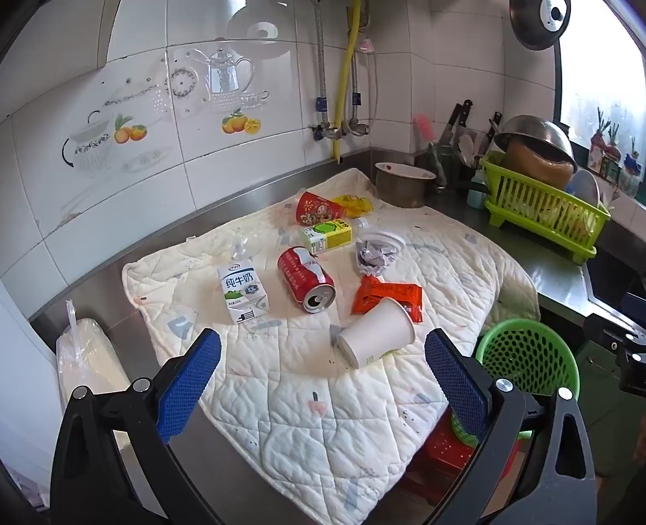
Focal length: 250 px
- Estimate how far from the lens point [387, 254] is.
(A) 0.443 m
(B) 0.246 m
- (A)
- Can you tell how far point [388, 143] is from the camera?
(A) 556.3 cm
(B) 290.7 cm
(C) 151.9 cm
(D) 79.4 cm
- (D)
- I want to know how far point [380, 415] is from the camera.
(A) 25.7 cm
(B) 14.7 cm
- (A)
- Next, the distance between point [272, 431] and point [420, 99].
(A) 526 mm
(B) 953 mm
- (B)
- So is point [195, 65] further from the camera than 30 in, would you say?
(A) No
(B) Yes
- (A)
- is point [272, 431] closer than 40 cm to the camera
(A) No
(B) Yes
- (B)
